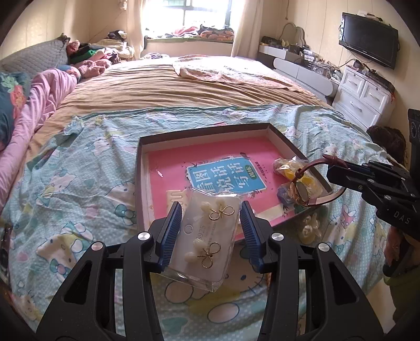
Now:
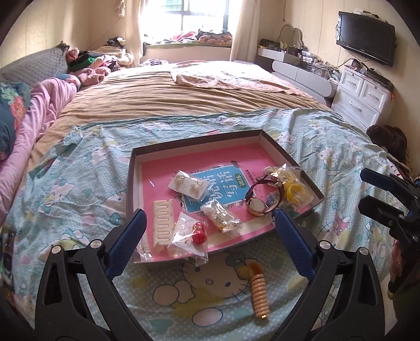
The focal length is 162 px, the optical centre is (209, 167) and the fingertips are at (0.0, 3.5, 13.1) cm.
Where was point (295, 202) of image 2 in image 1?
[307, 194]
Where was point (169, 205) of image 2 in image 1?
[183, 195]
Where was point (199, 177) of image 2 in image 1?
[209, 168]
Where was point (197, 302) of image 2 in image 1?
[213, 298]
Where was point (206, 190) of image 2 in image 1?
[217, 180]
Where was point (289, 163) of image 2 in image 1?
[297, 156]
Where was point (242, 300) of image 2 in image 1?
[258, 293]
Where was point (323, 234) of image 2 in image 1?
[331, 227]
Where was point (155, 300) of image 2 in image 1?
[168, 298]
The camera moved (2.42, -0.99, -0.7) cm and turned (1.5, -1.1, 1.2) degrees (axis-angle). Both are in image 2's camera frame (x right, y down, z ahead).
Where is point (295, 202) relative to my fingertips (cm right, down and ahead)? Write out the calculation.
Match in image 1: (307, 194)
Lens distortion: too large to triangulate
Depth by eye ≈ 22.1 cm
Right of the camera ≈ 13.3 cm
Down from the camera ≈ 5.5 cm
Offset = (right, down, depth) - fingertips = (13.3, 5.5, 22.1) - (0.0, 3.5, 13.1) = (13.3, 2.0, 9.0) cm
Between the fingers? no
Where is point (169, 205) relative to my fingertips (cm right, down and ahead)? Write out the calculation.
Match in image 1: (183, 195)
Lens distortion: small
Corrected for the turn = (183, 195) rotated by (-1.5, 1.1, -1.2) degrees = (187, 200)
Disparity in x = 187 - 169 = 18 px
Pixels from centre = 187 - 209 = -22 px
Depth = (focal length · move right - pixels from centre · move ahead) / disparity = (162 · 2.42 - (-22) · (-0.7)) / 18 = (392.04 - 15.4) / 18 = 376.64 / 18 = 20.9 cm
Right of the camera ≈ -5.4 cm
Down from the camera ≈ 5.1 cm
Offset = (right, down, depth) - fingertips = (-5.4, 5.1, 20.9) - (0.0, 3.5, 13.1) = (-5.4, 1.6, 7.8) cm
Between the fingers? no
